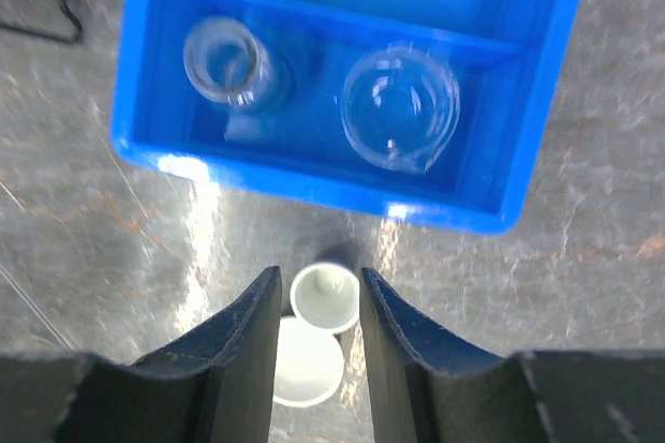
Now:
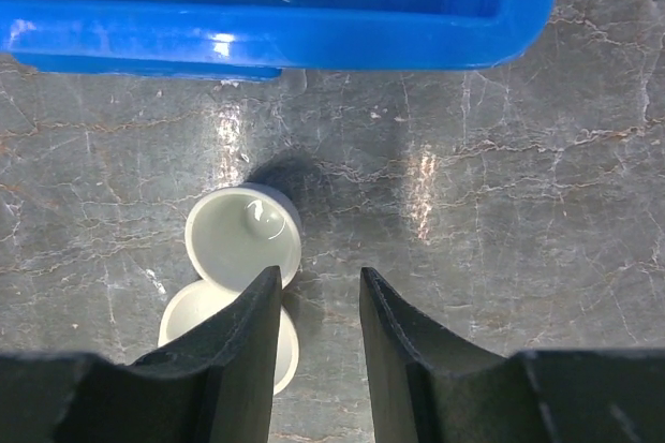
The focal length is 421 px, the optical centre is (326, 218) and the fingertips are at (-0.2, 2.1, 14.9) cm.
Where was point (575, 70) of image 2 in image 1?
[528, 217]
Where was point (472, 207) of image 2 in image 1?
[461, 288]
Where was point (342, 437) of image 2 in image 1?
[353, 441]
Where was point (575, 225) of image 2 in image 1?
[522, 307]
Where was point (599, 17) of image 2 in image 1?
[543, 190]
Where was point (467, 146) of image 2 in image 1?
[462, 251]
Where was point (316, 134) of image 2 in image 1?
[371, 232]
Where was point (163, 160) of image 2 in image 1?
[266, 233]
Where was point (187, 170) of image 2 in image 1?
[280, 242]
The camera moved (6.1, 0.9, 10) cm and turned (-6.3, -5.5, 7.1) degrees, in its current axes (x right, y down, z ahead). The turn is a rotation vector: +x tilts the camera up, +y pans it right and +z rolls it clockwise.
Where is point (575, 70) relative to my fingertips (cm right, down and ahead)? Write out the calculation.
Same point in image 1: (528, 217)
Lens distortion: small
Corrected for the turn = (528, 217) rotated by (6.3, 5.5, -7.1) degrees = (578, 140)
Parallax in y = 140 - 70 = 70 px
Pixels from centre = 140 - 218 = -78 px
Depth = (focal length * move down - pixels from centre * move ahead) / parallax = (421 * 0.9 - (-78) * 10) / 70 = (378.9 - (-780)) / 70 = 1158.9 / 70 = 16.6 cm
Right of the camera ~ 10.0 cm
Down from the camera ~ -5.9 cm
From the fingertips = (right, down, depth) - fingertips = (10.0, -5.9, 16.6) - (-0.2, 2.1, 14.9) = (10.2, -8.0, 1.7) cm
Would the fingertips close on that exact spot? no
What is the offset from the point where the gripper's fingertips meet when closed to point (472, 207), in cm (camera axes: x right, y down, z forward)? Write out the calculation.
Same point in image 1: (461, 288)
Lens distortion: small
Corrected for the turn = (461, 288) rotated by (6.3, 5.5, -7.1) degrees = (510, 223)
Parallax in x = 510 - 472 = 38 px
Pixels from centre = 510 - 326 = 184 px
Depth = (focal length * move right - pixels from centre * move ahead) / parallax = (421 * 6.1 - 184 * 10) / 38 = (2568.1 - 1840) / 38 = 728.1 / 38 = 19.2 cm
Right of the camera = (x - centre x) * depth / focal length = (472 - 326) * 19.2 / 421 = 6.7 cm
Down from the camera = (y - centre y) * depth / focal length = (207 - 218) * 19.2 / 421 = -0.5 cm
From the fingertips = (right, down, depth) - fingertips = (6.7, -0.5, 19.2) - (-0.2, 2.1, 14.9) = (6.9, -2.6, 4.3) cm
Would the fingertips close on that exact spot? no
